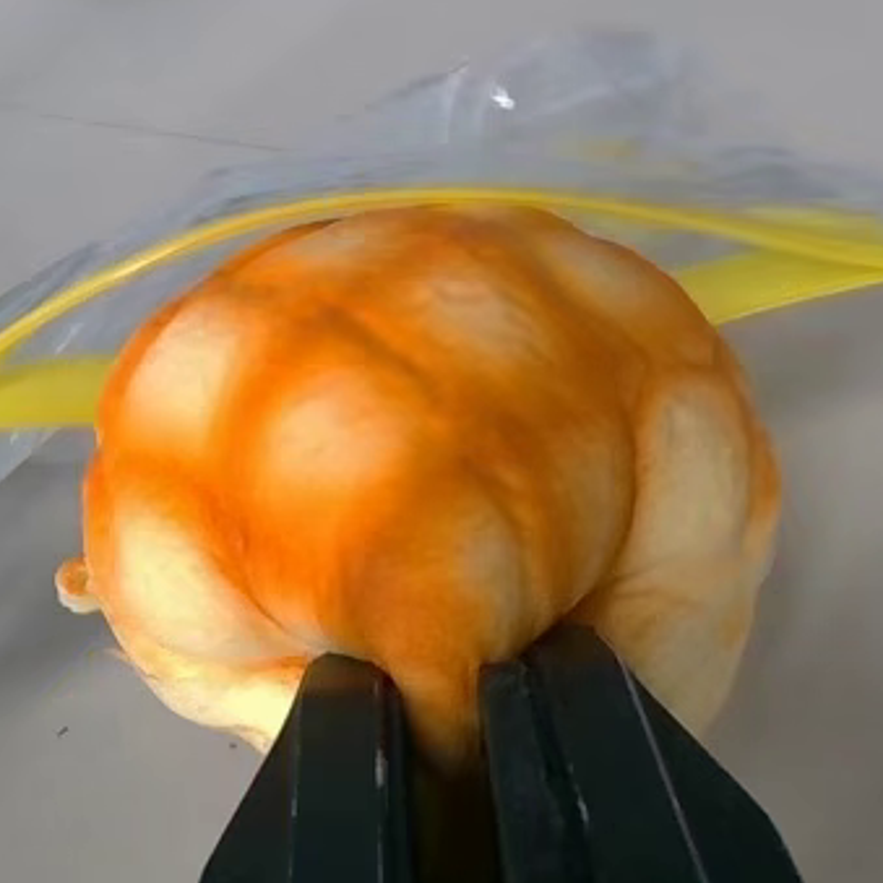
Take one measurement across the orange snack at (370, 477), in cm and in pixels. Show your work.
True size: about 6.9 cm
Edges: (88, 466), (781, 494)
Size in pixels = sqrt((781 - 88)^2 + (494 - 466)^2) = 694 px
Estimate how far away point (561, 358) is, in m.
0.084
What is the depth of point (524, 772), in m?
0.069
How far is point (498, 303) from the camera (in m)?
0.084
